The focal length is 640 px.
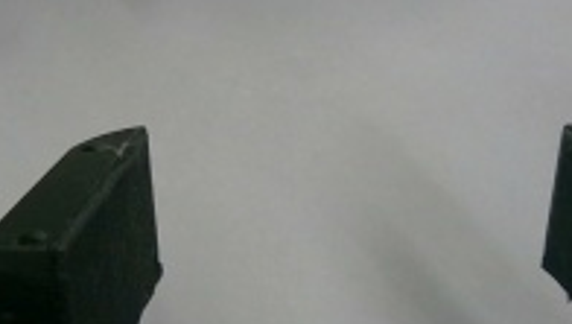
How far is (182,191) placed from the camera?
0.192 m

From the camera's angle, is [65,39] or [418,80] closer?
[418,80]

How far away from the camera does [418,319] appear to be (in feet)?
0.507

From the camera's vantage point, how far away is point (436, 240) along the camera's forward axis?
16.4 centimetres

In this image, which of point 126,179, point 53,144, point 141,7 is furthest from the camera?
point 141,7

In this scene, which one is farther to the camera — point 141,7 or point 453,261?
point 141,7

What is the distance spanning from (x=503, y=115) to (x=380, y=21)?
53 millimetres

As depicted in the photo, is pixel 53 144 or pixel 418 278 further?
pixel 53 144

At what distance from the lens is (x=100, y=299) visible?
8.3cm

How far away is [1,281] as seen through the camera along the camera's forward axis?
0.074m

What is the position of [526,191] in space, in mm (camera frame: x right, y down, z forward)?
(63, 8, 164)

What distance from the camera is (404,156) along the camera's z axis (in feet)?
0.587

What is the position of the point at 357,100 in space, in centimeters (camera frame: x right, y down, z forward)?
(2.2, -1.8, 19.3)

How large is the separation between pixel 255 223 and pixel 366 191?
0.033 m

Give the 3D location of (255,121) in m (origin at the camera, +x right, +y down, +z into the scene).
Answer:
(-0.009, -0.013, 0.198)

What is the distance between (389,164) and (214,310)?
0.206 feet

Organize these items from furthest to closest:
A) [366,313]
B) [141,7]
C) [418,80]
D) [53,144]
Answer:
[141,7], [53,144], [418,80], [366,313]

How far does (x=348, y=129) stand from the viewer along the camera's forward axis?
188mm

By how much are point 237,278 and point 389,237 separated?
0.043 m

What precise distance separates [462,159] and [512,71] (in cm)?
3.3

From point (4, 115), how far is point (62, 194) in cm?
16.0

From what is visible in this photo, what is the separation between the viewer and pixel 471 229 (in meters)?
0.163

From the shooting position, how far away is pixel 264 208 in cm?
18.2
